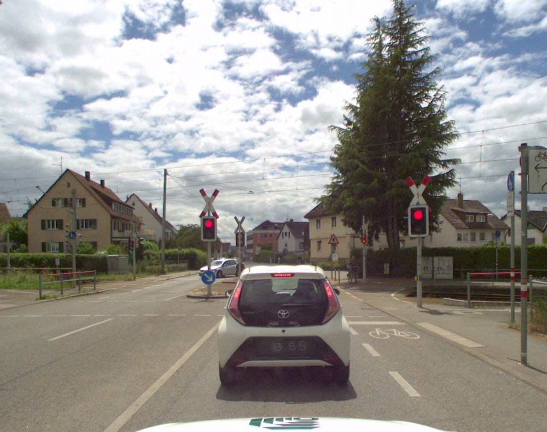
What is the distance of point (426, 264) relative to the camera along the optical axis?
26.2m

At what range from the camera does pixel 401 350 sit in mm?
6786

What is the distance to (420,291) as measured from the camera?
73.0 feet

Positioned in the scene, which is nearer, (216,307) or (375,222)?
(216,307)

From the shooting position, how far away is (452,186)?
2637cm

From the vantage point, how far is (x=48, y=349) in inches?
286

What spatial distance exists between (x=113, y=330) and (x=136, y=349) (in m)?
2.27

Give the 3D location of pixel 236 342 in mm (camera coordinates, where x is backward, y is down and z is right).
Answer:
(-4927, 1493, -440)

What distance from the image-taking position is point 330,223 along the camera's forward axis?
5355 centimetres

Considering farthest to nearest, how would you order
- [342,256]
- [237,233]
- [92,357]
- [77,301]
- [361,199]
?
[342,256] > [237,233] > [361,199] > [77,301] > [92,357]

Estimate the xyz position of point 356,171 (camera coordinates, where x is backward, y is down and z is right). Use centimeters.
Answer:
(-2535, -253, 493)

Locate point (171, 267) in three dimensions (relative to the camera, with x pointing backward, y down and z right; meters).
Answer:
(-44.23, 5.46, -10.71)

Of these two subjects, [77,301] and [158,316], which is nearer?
[158,316]

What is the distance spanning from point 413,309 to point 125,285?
720 inches

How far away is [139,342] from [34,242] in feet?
177

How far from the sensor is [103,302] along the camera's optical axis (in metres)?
15.5

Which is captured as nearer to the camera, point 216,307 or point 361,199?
point 216,307

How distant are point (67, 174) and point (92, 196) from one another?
3989 millimetres

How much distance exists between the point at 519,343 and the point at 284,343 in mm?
4543

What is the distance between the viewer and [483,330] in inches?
334

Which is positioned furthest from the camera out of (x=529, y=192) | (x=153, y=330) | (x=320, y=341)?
(x=153, y=330)

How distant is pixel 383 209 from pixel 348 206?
3.88 metres

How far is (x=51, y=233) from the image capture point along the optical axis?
2133 inches
